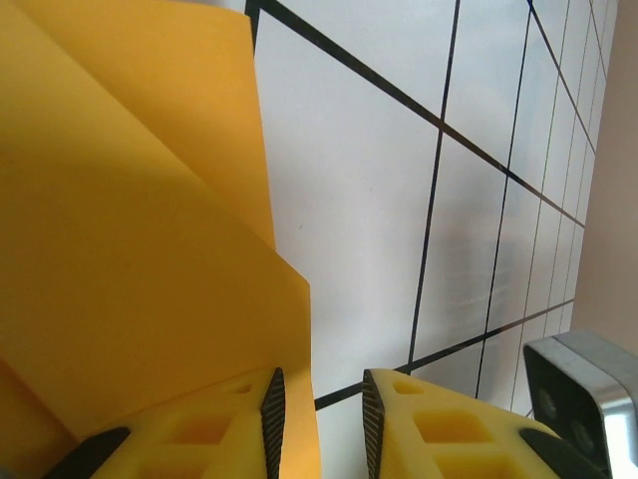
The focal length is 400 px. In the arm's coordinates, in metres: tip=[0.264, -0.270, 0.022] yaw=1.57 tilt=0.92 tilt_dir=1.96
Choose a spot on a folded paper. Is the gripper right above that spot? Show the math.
Folded paper: at (131, 250)
Going straight down, the gripper lands at: (299, 375)
Error right in the picture ≈ -0.038 m
Error up in the picture ≈ 0.037 m
Picture right, in the arm's axes = (cos(yaw), sin(yaw)) = (cos(1.57), sin(1.57)) = (0.001, 1.000)
Picture up, in the arm's axes = (-sin(yaw), cos(yaw)) = (-1.000, 0.001)
Move = error right * picture right + error up * picture up = -0.038 * (0.001, 1.000) + 0.037 * (-1.000, 0.001) = (-0.037, -0.038) m
Target = tip + move = (0.264, -0.270) + (-0.037, -0.038) = (0.227, -0.308) m
Length of the move = sqrt((-0.037)^2 + (-0.038)^2) = 0.053 m
Lined up (within 0.02 m)? 0.053 >= 0.02, so no
